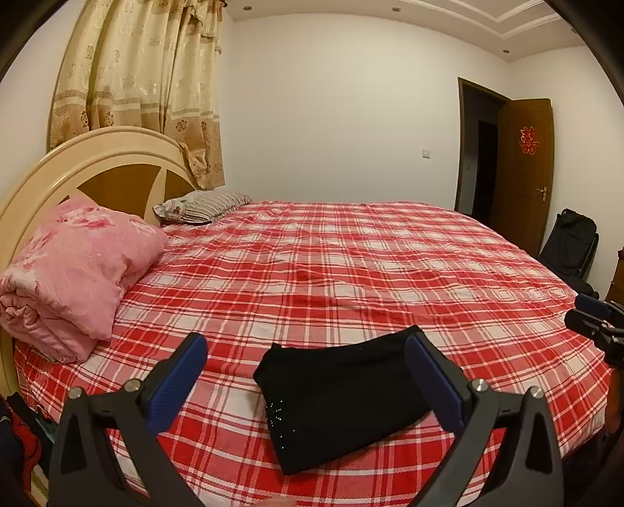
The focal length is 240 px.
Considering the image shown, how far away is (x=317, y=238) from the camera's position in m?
0.886

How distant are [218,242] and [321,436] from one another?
2.490 feet

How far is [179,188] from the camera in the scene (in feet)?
4.130

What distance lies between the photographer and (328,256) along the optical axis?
73.8 centimetres

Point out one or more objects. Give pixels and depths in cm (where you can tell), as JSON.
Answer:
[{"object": "brown door", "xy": [523, 171]}, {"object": "curtain", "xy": [148, 82]}, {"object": "black bag", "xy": [569, 242]}, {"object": "striped pillow", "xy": [202, 205], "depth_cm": 114.5}, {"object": "folded pink quilt", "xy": [74, 269]}, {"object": "round headboard", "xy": [101, 164]}]

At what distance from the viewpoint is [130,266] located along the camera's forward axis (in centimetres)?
48.6

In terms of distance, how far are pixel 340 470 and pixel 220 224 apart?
3.455ft

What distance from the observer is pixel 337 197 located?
2341 millimetres

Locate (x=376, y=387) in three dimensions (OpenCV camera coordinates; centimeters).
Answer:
(9.9, 16.6, 28.8)

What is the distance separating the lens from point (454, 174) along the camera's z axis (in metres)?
2.150

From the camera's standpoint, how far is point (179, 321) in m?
0.442

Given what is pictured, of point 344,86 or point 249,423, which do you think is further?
point 344,86

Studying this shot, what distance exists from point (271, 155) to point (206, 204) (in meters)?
1.285

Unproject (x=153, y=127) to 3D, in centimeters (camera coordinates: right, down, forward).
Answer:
(-85.0, -78.4, 98.1)

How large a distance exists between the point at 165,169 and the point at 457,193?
2.802 meters

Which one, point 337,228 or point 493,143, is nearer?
point 337,228

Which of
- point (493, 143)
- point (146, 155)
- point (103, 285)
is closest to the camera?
point (103, 285)

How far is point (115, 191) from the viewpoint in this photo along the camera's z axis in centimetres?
75.3
